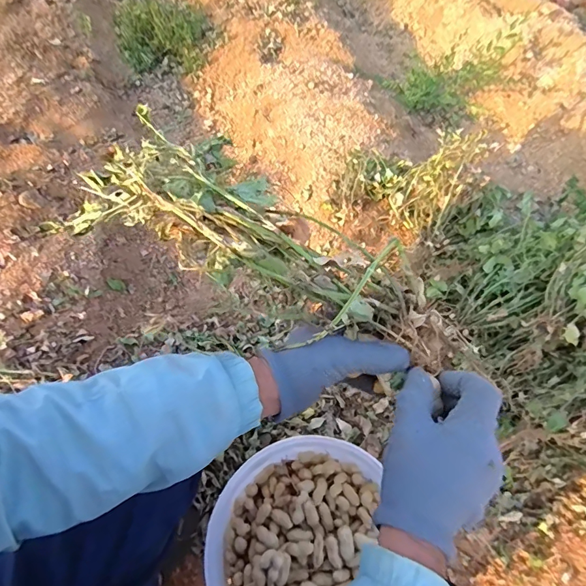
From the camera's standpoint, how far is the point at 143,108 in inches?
15.23

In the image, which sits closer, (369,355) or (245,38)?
(369,355)

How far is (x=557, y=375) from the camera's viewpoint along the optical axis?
0.65m

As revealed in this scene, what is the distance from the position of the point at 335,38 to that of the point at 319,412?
4.289 ft

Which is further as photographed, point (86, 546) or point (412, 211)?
point (412, 211)

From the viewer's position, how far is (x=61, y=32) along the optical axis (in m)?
1.46

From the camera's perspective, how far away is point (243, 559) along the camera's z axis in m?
0.54

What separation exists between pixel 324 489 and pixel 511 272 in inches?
18.92

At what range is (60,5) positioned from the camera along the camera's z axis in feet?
5.30

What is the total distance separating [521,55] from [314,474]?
1.56 metres

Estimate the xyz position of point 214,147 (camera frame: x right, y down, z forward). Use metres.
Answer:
(-0.076, -0.141, 0.401)

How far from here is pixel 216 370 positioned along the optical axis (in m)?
0.31

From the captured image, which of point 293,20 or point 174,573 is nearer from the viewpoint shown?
point 174,573

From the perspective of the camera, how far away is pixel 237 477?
0.54 m

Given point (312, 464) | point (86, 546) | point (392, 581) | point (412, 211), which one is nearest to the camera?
point (392, 581)

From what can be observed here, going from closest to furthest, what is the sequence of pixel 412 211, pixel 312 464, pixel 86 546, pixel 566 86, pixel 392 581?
pixel 392 581, pixel 86 546, pixel 312 464, pixel 412 211, pixel 566 86

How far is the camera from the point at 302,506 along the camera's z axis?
0.53m

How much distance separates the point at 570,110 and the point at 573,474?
115.7 cm

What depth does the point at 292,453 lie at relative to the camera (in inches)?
23.13

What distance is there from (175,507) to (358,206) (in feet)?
2.43

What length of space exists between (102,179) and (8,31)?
148.7 cm

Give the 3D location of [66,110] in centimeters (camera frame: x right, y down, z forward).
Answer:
(-67.1, -54.2, 123.2)

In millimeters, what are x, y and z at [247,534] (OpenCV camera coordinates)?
(-59, 316, 544)
